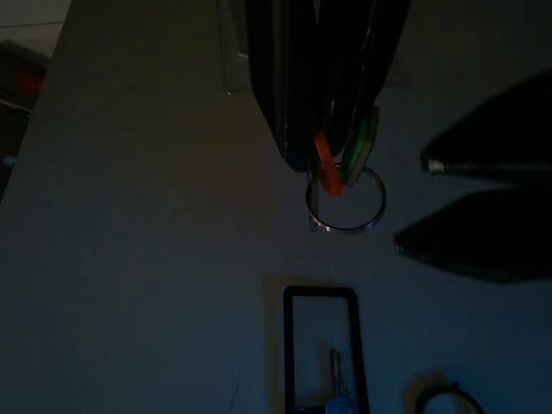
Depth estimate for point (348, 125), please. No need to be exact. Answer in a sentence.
The depth is 85 mm.
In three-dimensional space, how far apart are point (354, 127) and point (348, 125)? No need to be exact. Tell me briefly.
3 mm
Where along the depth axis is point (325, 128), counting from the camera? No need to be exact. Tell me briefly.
Roughly 85 mm from the viewpoint.
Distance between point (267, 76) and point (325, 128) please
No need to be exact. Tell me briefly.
Estimated: 19 mm.
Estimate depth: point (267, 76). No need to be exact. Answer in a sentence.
That's 74 mm.
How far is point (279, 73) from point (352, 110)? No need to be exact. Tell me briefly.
About 20 mm apart.
